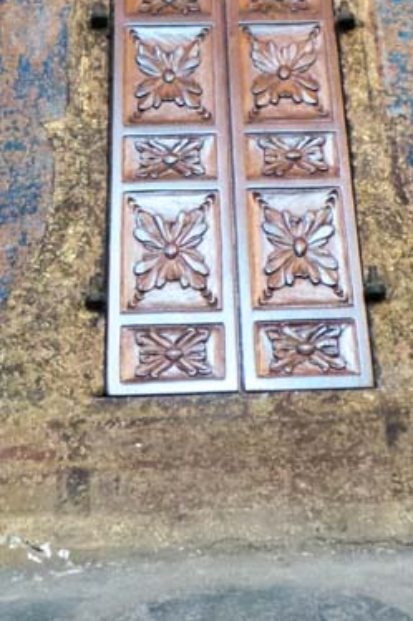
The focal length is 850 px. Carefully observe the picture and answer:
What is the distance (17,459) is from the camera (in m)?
2.97

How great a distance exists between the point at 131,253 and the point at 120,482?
2.59 feet

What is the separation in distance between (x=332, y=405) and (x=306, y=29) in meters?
1.53

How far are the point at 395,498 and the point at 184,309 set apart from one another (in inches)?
37.3

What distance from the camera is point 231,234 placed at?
3.16 meters

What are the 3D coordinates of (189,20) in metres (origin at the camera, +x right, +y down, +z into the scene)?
(-0.07, -1.19, 3.38)

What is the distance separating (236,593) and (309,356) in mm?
839

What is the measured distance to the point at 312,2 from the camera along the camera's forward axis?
341 cm

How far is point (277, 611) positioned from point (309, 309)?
105 cm

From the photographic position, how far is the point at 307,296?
3.10m

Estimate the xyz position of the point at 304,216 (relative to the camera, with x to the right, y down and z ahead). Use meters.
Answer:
(0.37, -0.35, 3.16)

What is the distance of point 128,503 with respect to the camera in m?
2.90

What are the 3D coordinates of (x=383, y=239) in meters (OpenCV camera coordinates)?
(0.66, -0.26, 3.14)

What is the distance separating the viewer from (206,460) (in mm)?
2931

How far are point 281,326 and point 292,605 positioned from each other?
957 millimetres

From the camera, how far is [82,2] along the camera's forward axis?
340 cm

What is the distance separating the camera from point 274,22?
3.37m

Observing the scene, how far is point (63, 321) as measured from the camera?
10.1ft
